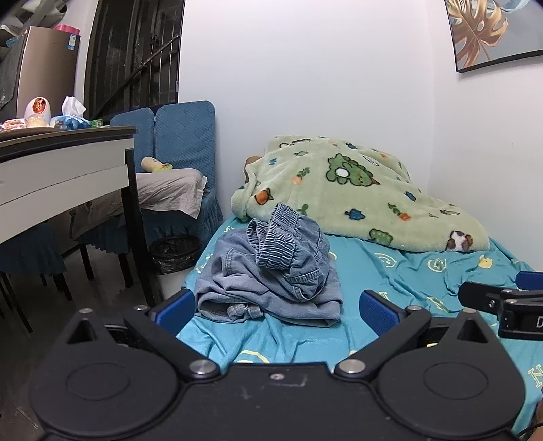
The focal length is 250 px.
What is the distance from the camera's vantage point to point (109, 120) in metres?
1.399

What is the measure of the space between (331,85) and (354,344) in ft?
4.243

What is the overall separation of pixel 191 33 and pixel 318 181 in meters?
1.230

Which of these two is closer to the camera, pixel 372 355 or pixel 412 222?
pixel 372 355

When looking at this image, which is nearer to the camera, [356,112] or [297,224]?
[297,224]

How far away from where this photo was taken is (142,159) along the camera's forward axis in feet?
3.954

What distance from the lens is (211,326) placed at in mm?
365

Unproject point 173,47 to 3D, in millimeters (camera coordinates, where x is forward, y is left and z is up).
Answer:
(1252, 634, 1116)

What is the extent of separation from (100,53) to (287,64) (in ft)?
4.858

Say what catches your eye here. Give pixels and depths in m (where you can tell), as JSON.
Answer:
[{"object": "crumpled denim clothes", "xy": [272, 268], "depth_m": 0.401}, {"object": "bed sheet", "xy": [390, 271], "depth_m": 0.531}, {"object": "table", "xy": [64, 163]}, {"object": "green fleece blanket", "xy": [357, 189], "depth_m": 0.794}]

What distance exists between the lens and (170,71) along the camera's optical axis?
4.327 feet

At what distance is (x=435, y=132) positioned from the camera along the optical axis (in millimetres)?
1189

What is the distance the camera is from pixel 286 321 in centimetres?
38.9

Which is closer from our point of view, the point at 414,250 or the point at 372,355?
the point at 372,355

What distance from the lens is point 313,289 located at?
0.374 m

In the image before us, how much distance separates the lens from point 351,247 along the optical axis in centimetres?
65.4

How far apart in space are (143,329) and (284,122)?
1351mm

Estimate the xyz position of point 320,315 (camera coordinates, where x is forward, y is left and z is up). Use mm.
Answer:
(365, -75, -146)
